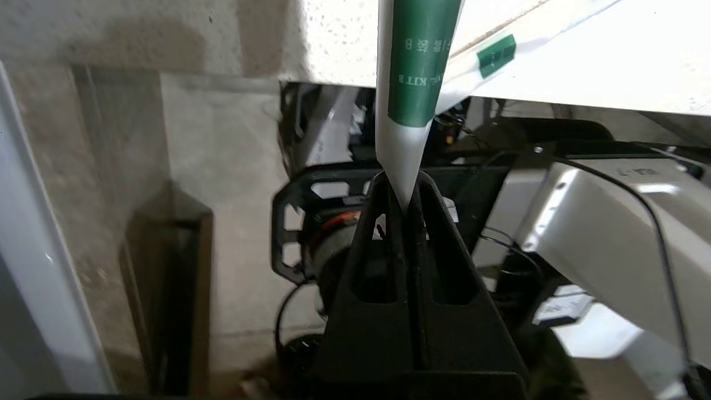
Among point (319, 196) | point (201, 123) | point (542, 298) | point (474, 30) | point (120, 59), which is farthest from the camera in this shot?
point (201, 123)

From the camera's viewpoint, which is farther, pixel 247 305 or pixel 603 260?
pixel 247 305

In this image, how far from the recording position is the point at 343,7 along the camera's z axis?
9.86 inches

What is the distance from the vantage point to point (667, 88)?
0.376m

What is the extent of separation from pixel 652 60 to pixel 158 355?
87.2cm

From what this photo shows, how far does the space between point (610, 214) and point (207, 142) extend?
31.85 inches

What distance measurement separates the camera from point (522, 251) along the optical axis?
19.34 inches

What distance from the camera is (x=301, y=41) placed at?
257 millimetres

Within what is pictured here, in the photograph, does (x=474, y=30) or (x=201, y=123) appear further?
(x=201, y=123)

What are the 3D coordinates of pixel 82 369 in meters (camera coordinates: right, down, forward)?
(-0.409, 0.254, 0.609)

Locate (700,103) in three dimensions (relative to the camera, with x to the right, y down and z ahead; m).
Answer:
(0.363, -0.101, 0.402)

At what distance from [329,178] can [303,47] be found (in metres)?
0.116

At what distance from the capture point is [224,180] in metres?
0.961

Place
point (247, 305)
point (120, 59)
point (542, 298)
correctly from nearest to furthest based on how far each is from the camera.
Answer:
point (120, 59), point (542, 298), point (247, 305)

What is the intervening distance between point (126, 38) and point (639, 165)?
53.7 centimetres

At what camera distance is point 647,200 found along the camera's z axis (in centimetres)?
41.4

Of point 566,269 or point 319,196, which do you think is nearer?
point 319,196

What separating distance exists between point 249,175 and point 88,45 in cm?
75.2

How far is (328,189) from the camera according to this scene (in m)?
0.355

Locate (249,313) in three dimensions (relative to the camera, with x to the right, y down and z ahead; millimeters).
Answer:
(-332, 359, 1271)

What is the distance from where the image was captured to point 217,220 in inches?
40.13

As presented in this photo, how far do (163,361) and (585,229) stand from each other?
31.47 inches

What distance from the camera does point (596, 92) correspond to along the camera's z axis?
351 mm
